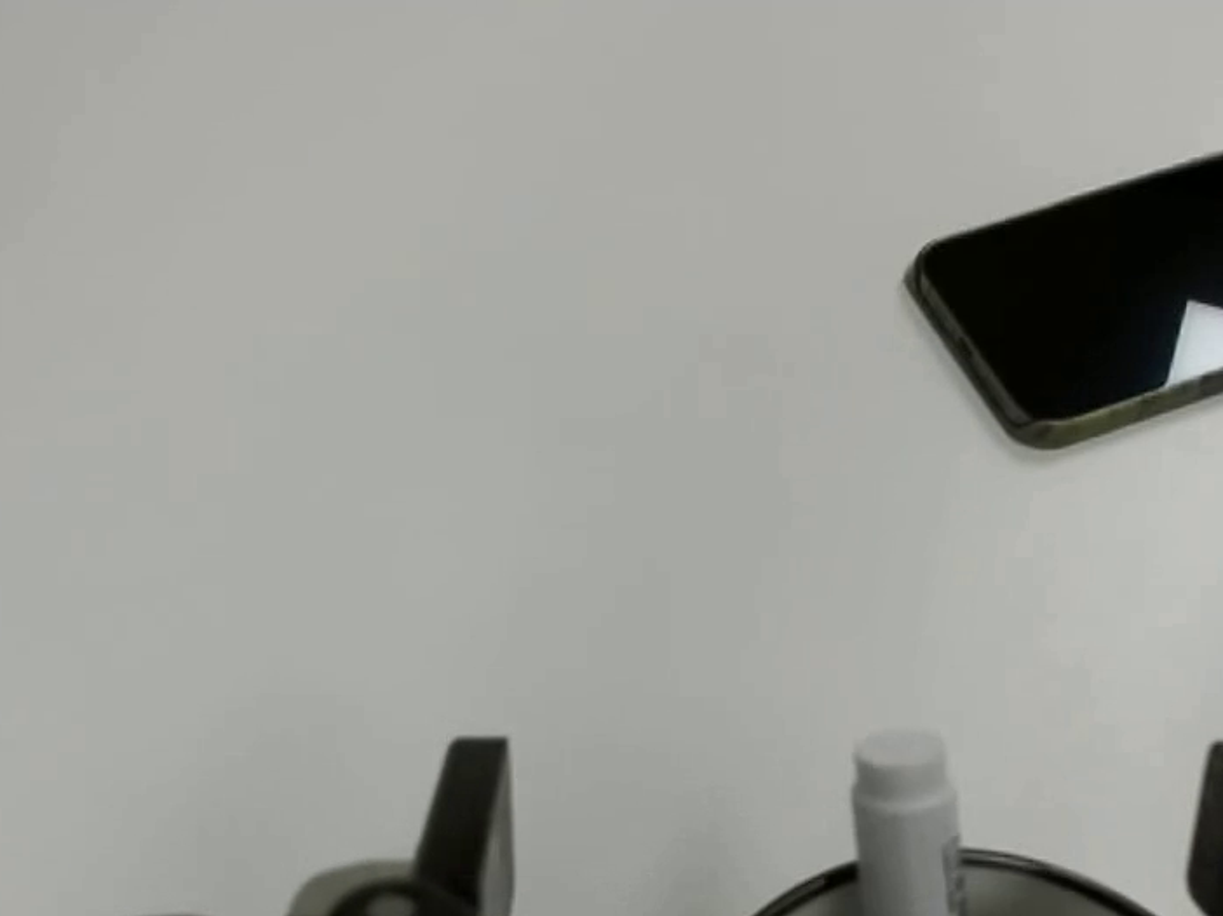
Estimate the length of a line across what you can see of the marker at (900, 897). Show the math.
True span ≈ 1.4 cm
Edges: (859, 902), (962, 892)
Span in the image = √((962 − 859)² + (902 − 892)²) = 103 px
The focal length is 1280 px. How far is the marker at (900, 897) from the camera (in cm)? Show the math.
Depth = focal length × true span ÷ span in the image = 1280 × 1.4 ÷ 103 = 17.4 cm
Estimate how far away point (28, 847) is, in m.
0.293
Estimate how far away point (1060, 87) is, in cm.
41.4
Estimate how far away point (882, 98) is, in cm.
41.3
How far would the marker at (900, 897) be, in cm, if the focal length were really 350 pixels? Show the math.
Depth = focal length × true span ÷ span in the image = 350 × 1.4 ÷ 103 = 4.8 cm
